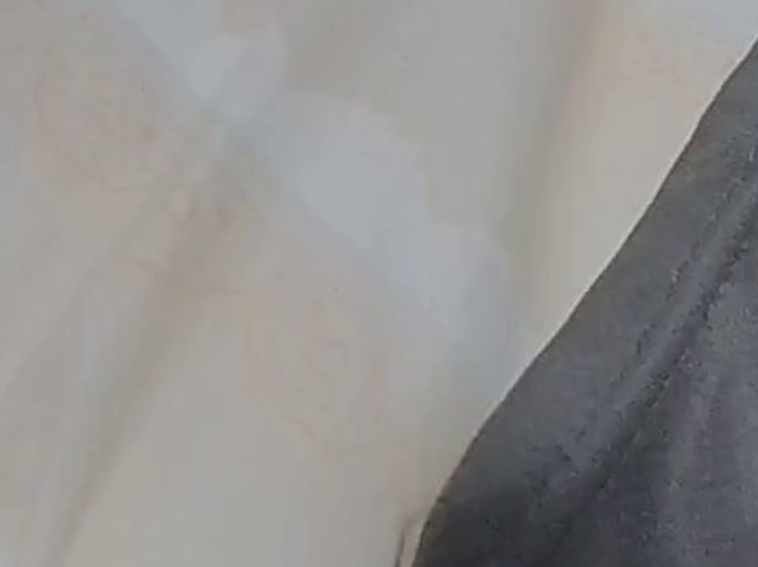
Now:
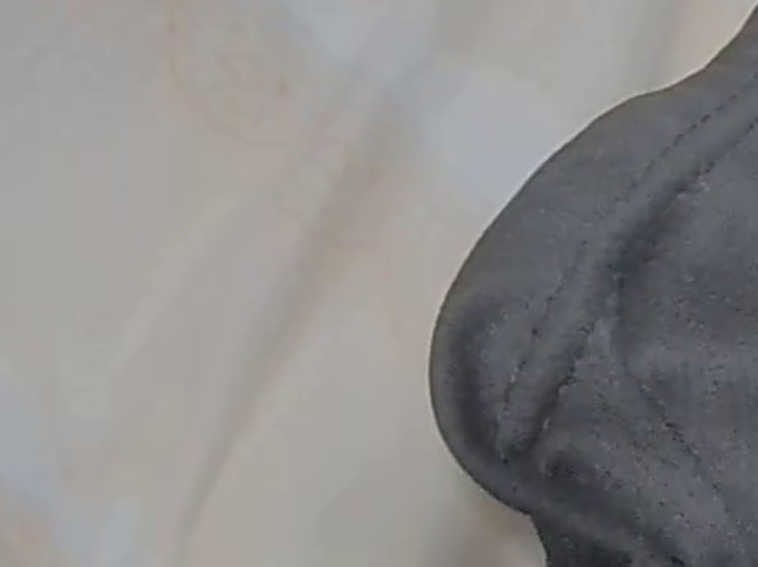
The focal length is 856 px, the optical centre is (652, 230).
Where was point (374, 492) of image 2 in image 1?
[226, 541]
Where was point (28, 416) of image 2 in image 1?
out of view
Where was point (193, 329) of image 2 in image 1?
[55, 379]
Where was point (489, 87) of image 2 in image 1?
[351, 123]
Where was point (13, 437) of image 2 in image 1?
out of view
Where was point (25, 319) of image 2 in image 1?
out of view
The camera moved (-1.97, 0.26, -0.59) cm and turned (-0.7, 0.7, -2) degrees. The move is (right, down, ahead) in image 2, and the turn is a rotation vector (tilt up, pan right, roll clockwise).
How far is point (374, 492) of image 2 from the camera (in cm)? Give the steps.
Match in image 1: (226, 541)
Lens distortion: too large to triangulate
Estimated depth ~ 9.9 cm
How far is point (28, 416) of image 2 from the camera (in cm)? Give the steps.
Match in image 1: out of view, so can't triangulate
Estimated depth ~ 9.6 cm
